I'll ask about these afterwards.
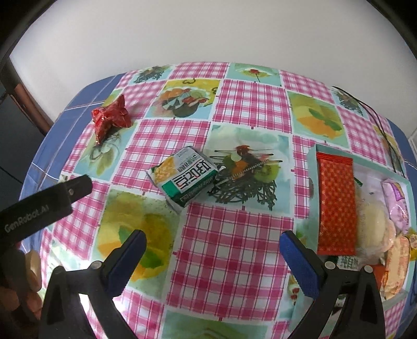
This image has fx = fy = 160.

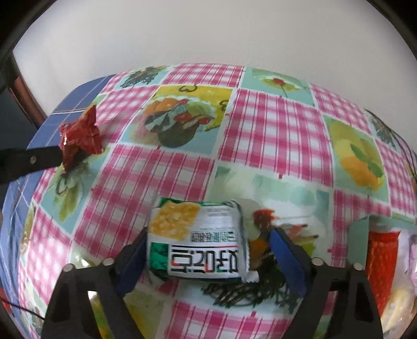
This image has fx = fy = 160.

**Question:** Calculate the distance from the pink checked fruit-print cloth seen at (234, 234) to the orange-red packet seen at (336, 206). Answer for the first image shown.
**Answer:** approximately 11.7 centimetres

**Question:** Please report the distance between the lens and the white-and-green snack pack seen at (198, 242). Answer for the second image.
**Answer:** approximately 8.7 centimetres

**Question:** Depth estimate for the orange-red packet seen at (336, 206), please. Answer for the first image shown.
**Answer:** approximately 13.2 centimetres

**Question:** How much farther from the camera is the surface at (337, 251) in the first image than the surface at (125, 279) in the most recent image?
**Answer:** 5.6 centimetres

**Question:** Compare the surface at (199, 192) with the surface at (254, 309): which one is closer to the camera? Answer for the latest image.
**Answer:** the surface at (254, 309)

